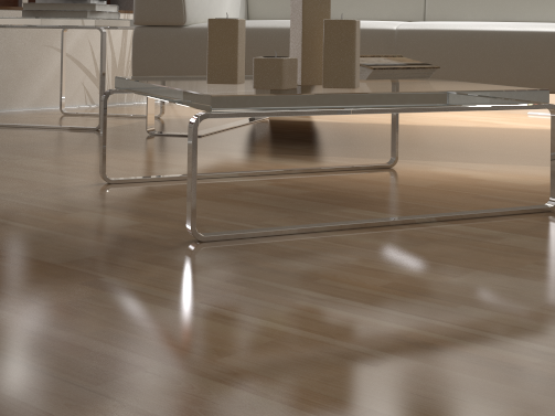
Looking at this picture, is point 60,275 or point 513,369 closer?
point 513,369

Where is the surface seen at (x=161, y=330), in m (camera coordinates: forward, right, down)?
(1.23, -0.14, 0.14)

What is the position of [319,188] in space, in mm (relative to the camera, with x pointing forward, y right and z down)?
(2274, 97, -47)

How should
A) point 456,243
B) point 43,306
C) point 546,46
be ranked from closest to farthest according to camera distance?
point 43,306 < point 456,243 < point 546,46

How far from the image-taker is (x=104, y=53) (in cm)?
346

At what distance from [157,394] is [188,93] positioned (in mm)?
853

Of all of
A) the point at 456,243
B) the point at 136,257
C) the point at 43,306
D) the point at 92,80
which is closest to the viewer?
the point at 43,306

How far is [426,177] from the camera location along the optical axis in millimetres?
2450

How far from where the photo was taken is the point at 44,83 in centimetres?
434

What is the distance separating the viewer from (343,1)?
3562 millimetres

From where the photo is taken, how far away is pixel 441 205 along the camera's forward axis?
2055 millimetres

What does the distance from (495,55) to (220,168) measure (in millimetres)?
910

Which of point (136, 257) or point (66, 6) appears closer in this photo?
point (136, 257)

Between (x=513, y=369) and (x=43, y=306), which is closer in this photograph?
(x=513, y=369)

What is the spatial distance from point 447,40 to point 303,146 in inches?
22.3

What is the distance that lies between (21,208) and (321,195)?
629mm

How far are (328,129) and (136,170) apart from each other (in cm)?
120

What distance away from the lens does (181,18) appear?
3124 millimetres

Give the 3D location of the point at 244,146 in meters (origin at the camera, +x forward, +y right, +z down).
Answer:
(3.07, -0.10, -0.19)

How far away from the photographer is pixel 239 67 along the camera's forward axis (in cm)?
202

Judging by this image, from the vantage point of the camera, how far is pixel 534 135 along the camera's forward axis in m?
3.45

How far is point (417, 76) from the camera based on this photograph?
7.41 feet

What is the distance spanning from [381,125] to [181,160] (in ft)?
4.11
